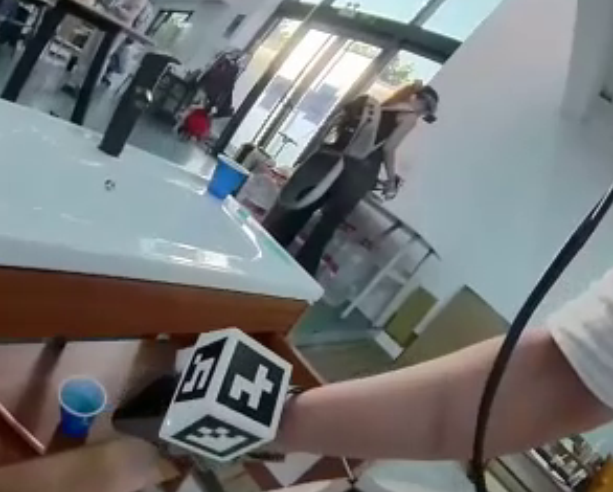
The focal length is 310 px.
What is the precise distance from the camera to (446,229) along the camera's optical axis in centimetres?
234.5

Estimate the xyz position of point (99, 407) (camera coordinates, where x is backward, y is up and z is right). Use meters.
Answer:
(-0.407, -0.225, -0.327)

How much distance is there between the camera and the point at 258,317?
48.6 centimetres

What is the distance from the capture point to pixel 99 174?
482 mm

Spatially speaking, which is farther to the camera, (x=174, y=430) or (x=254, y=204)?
(x=254, y=204)

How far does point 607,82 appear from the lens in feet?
5.595

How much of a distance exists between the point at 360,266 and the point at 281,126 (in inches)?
101.87

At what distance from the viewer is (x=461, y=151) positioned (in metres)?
2.424

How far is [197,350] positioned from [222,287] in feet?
0.533

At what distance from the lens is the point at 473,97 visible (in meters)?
2.474

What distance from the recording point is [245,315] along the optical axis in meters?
0.462

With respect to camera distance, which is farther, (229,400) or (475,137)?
(475,137)

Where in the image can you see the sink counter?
(7,197)

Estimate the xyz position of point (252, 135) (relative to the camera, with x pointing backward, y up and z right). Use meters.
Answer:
(-4.197, 1.442, -0.709)

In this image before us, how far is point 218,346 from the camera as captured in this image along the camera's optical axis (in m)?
0.224

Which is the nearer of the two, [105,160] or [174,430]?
[174,430]

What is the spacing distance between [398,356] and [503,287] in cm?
96.2

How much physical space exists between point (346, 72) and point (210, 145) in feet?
6.435
